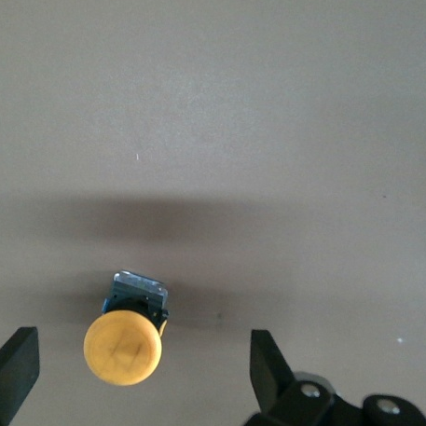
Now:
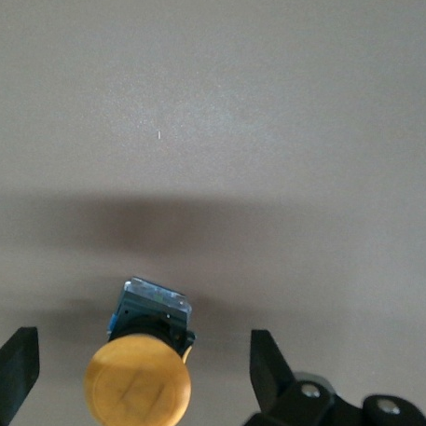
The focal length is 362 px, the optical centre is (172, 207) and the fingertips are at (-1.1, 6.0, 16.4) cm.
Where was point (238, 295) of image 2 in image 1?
[206, 281]
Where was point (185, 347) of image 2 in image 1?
[161, 321]
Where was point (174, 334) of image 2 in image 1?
[152, 311]
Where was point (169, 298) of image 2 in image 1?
[149, 286]
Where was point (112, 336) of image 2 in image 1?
[104, 313]
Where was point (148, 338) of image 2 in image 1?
[130, 312]
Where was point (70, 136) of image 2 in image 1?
[66, 160]
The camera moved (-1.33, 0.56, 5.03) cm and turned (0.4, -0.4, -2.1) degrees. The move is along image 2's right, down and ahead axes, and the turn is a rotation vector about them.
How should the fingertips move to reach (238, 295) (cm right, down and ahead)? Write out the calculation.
Match in image 1: (206, 281)
Lens distortion: small
Corrected for the turn = (206, 281) rotated by (-0.4, 0.4, 2.1) degrees = (206, 285)
Disparity in x = 206 - 238 = -32 px
Pixels from centre = 206 - 172 = 34 px
Depth = (focal length * move right - pixels from centre * move ahead) / disparity = (362 * (-1.33) - 34 * 5.03) / (-32) = (-481.46 - 171.02) / (-32) = -652.48 / (-32) = 20.4 cm
Right of the camera = (x - centre x) * depth / focal length = (238 - 172) * 20.4 / 362 = 3.7 cm
Down from the camera = (y - centre y) * depth / focal length = (295 - 207) * 20.4 / 362 = 5.0 cm
Offset = (right, down, depth) - fingertips = (3.7, 5.0, 20.4) - (-1.1, 6.0, 16.4) = (4.8, -1.0, 4.0) cm
Is that point where the fingertips would close? no
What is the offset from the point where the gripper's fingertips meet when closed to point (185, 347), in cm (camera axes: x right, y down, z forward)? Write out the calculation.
Match in image 1: (161, 321)
Lens distortion: small
Corrected for the turn = (161, 321) rotated by (-0.4, 0.4, 2.1) degrees = (159, 323)
Disparity in x = 159 - 185 = -26 px
Pixels from centre = 159 - 172 = -13 px
Depth = (focal length * move right - pixels from centre * move ahead) / disparity = (362 * (-1.33) - (-13) * 5.03) / (-26) = (-481.46 - (-65.39)) / (-26) = -416.07 / (-26) = 16.0 cm
Right of the camera = (x - centre x) * depth / focal length = (185 - 172) * 16.0 / 362 = 0.6 cm
Down from the camera = (y - centre y) * depth / focal length = (347 - 207) * 16.0 / 362 = 6.2 cm
Offset = (right, down, depth) - fingertips = (0.6, 6.2, 16.0) - (-1.1, 6.0, 16.4) = (1.7, 0.2, -0.4) cm
Is that point where the fingertips would close? yes
